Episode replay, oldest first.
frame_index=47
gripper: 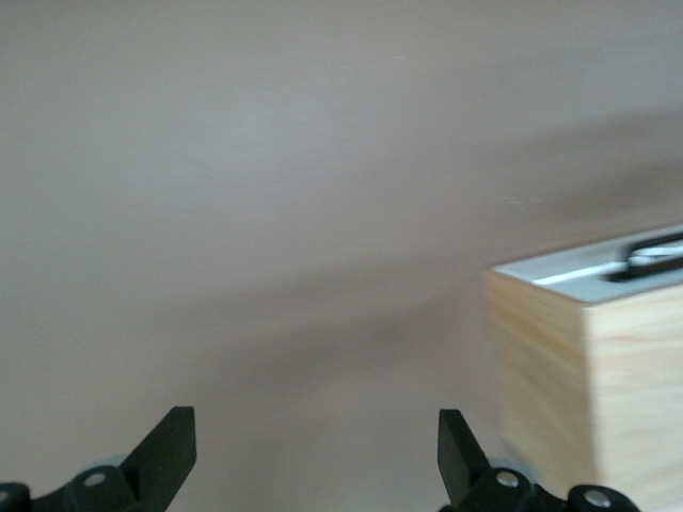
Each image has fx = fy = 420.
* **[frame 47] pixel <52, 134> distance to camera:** 462 millimeters.
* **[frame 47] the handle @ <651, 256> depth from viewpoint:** 463 millimeters.
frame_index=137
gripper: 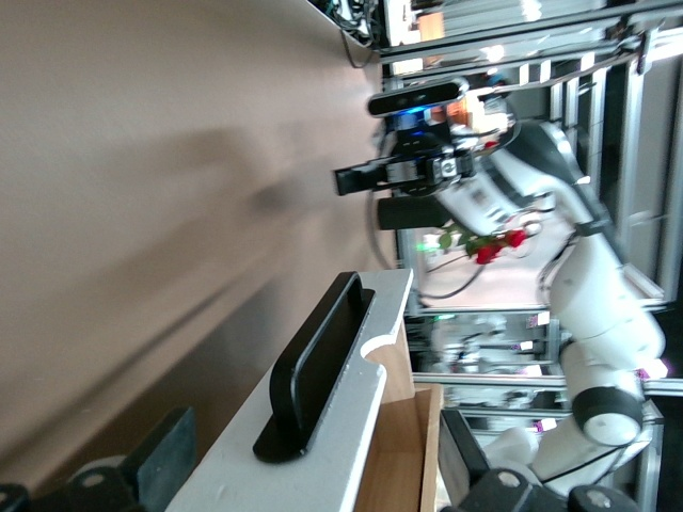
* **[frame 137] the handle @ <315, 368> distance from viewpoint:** 218 millimeters.
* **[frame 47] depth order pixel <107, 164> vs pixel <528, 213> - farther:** Pixel <528, 213>.
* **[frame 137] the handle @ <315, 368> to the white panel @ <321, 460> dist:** 57 millimeters.
